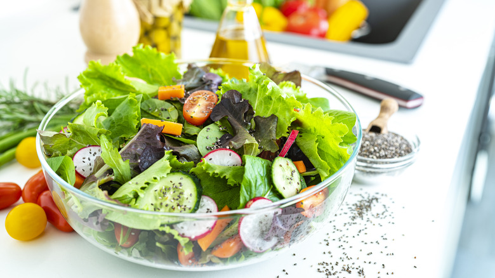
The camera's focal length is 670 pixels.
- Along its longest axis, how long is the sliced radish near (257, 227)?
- 1.4 inches
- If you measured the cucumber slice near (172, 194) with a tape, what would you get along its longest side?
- 1.8 inches
